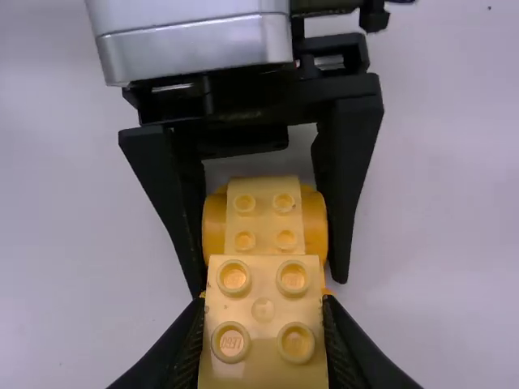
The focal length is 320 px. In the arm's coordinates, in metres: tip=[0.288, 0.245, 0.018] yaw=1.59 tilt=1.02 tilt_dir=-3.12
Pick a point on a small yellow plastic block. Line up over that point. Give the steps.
Small yellow plastic block: pixel (263, 334)
Spot straight below the gripper: (262, 314)
Gap right in the image ≈ 0.001 m
Gap up in the image ≈ -0.008 m
Image right, in the arm's axes = (cos(yaw), sin(yaw)) = (cos(1.59), sin(1.59)) = (-0.019, 1.000)
Image up, in the arm's axes = (-sin(yaw), cos(yaw)) = (-1.000, -0.019)
Move = gap right × image right + gap up × image up = 0.001 × (-0.019, 1.000) + (-0.008) × (-1.000, -0.019) = (0.008, 0.001) m
Target = tip + move = (0.288, 0.245) + (0.008, 0.001) = (0.296, 0.246) m
Length of the move = √(0.008² + 0.001²) = 0.008 m
Lined up to begin with (within 0.02 m)? 0.008 < 0.02, so yes
